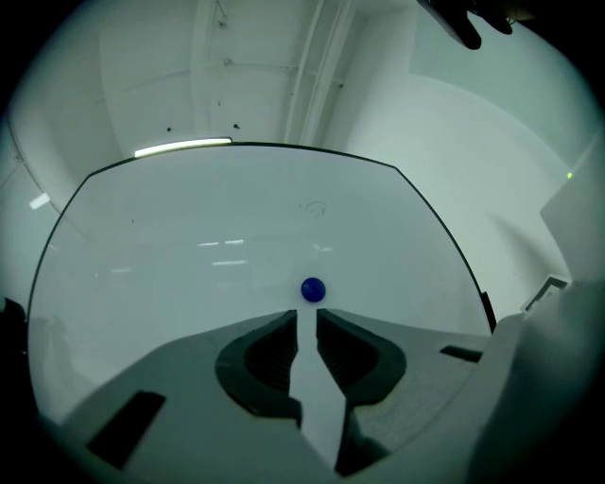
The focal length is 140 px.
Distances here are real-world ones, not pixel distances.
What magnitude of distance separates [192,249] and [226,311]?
3.70 inches

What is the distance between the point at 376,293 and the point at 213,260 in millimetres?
222

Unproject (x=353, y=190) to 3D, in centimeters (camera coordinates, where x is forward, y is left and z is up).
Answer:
(31.0, -11.6, 11.7)

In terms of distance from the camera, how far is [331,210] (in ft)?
0.832

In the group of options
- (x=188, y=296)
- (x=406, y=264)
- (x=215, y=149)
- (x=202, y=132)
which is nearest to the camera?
(x=188, y=296)

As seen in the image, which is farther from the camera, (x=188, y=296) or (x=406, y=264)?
(x=406, y=264)

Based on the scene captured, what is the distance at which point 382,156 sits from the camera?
3.453ft

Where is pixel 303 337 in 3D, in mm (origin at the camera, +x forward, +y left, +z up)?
(136, -1, -103)

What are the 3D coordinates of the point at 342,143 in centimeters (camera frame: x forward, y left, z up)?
(153.4, -49.1, 121.3)

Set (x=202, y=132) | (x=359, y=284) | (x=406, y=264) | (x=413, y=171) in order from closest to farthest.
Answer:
(x=359, y=284) < (x=406, y=264) < (x=413, y=171) < (x=202, y=132)

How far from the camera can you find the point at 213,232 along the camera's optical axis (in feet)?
0.588

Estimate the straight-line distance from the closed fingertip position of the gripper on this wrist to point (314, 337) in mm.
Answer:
59

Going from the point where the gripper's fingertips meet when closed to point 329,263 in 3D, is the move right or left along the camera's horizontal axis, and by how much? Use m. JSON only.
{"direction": "right", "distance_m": 0.029}

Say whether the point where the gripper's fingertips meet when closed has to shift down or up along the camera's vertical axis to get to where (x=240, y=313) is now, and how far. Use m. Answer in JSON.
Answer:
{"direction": "down", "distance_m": 0.024}

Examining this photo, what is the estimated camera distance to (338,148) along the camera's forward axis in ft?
5.335

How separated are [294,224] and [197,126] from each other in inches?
96.83

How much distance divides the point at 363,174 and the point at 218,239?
402mm

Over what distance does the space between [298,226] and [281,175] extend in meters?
0.137

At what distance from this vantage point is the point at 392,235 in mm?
257

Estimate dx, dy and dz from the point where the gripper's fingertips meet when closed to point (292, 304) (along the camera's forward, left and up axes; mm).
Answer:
(44, 20, -19)

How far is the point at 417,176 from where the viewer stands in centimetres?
79.7

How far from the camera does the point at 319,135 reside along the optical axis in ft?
6.243

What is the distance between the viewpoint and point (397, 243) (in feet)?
0.816

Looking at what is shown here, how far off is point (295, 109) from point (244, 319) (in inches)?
88.26

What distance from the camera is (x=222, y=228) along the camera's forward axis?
0.186 m

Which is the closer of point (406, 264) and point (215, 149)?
point (406, 264)

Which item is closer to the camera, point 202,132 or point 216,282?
point 216,282
